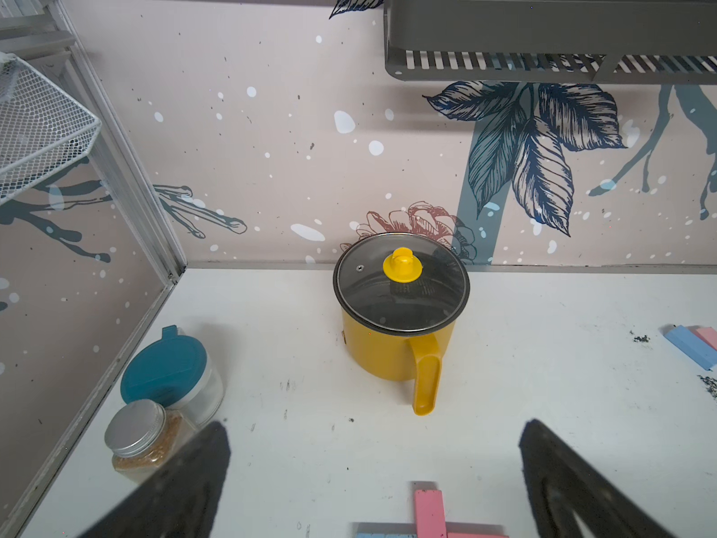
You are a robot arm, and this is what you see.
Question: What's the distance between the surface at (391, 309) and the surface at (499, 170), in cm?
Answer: 31.7 cm

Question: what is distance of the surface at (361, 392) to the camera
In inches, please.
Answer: 16.0 in

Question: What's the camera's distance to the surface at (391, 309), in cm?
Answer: 34.3 cm

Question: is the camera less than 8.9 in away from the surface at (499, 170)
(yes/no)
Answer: No

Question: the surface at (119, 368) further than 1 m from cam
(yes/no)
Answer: No

